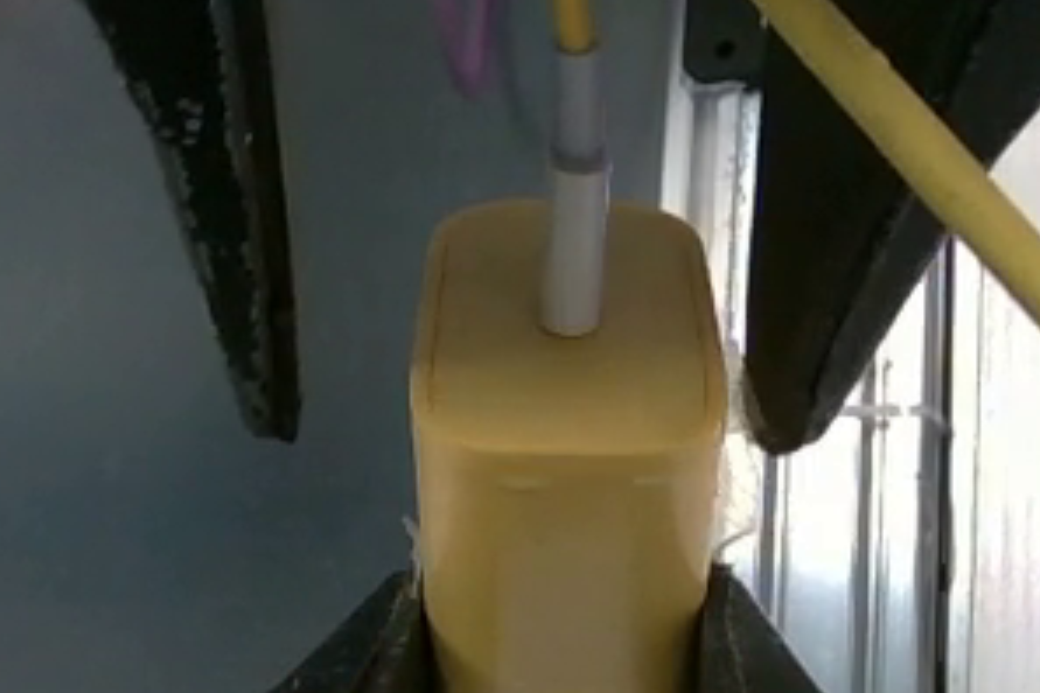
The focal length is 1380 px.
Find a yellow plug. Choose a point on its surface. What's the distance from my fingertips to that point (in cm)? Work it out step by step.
Where the fingertips would meet: pixel (567, 601), depth ≈ 14.9 cm
Yellow plug: pixel (569, 453), depth ≈ 11.2 cm
Ahead = object depth - fingertip depth = 11.2 - 14.9 = -3.7 cm
Right of the fingertips ≈ 0.1 cm
Down from the fingertips ≈ -1.7 cm
Distance = √(ahead² + right² + down²) = √((-3.7)² + 0.1² + (-1.7)²) = 4.1 cm
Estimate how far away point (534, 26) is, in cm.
48.5
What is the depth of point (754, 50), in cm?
43.4
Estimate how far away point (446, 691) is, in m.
0.127
